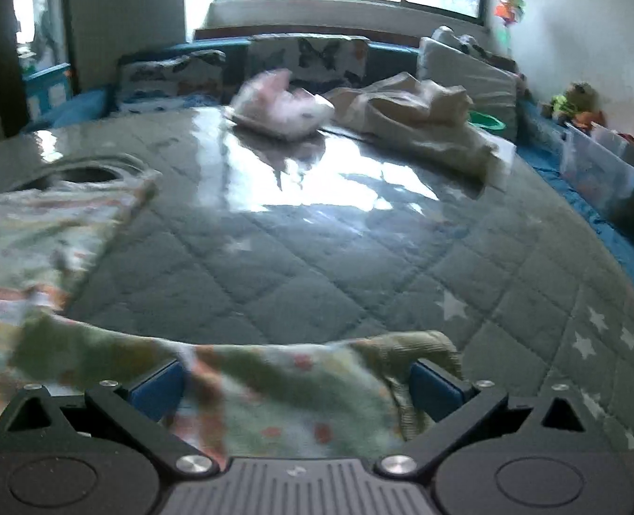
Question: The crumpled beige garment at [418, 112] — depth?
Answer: 408 mm

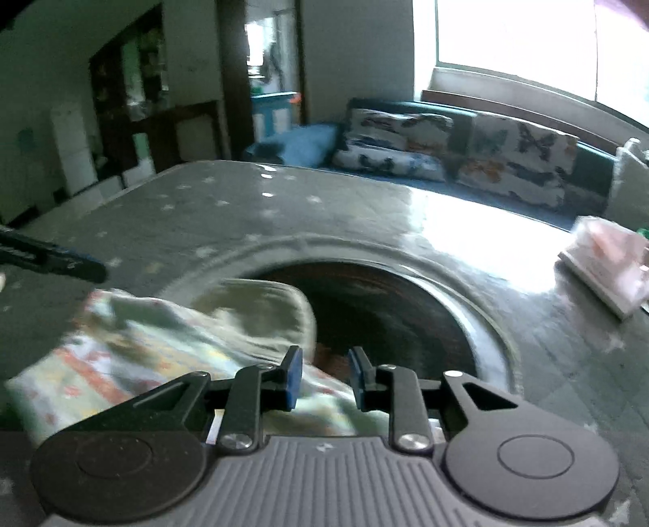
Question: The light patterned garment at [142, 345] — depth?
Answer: 186 mm

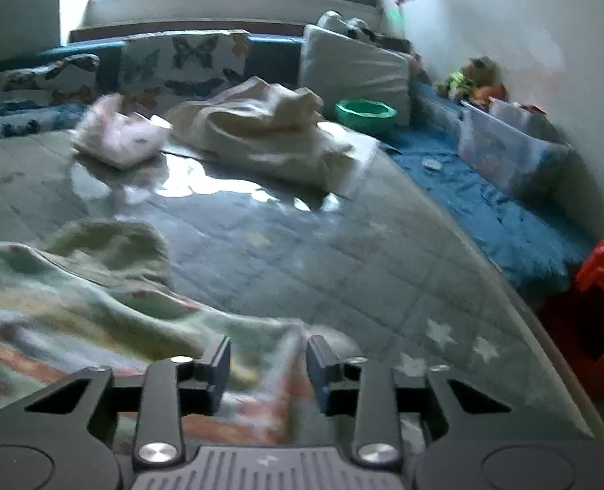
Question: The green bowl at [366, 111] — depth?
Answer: 1665 mm

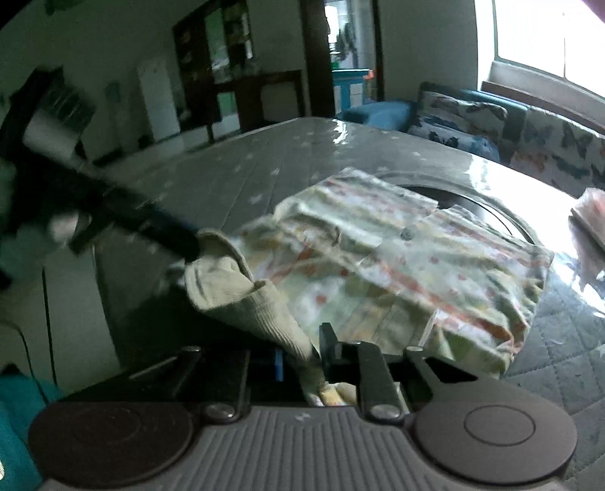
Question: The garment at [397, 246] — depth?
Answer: 288 mm

